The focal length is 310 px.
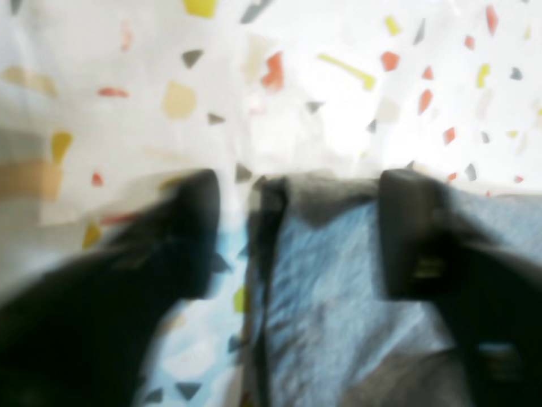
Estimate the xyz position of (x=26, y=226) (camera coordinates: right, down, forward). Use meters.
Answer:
(-0.077, 0.007, 0.106)

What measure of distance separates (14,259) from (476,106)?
200 mm

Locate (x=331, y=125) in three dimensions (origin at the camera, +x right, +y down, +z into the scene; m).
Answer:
(0.025, -0.032, 0.125)

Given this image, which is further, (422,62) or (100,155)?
(422,62)

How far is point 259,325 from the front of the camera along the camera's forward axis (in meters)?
0.130

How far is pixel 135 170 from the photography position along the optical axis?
111mm

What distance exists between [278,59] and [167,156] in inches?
2.11

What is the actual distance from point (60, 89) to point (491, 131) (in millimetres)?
186

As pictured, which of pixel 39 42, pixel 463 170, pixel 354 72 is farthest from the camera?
pixel 463 170

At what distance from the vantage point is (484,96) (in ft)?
0.472

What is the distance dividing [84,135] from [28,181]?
2.2cm

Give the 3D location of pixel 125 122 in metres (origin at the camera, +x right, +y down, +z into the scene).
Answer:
(-0.047, -0.027, 0.107)

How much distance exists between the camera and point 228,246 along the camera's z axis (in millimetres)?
124

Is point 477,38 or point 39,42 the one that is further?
point 477,38

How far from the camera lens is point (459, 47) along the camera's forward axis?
13.4cm

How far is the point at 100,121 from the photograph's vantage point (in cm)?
10.5

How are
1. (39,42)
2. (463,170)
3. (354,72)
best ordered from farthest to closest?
(463,170), (354,72), (39,42)

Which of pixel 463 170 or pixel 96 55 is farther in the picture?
pixel 463 170

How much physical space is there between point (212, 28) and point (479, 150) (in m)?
0.139

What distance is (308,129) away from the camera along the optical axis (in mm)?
123

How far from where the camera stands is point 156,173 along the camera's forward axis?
0.112m

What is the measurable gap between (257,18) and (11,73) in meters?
0.077

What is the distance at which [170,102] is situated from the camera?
4.28 inches
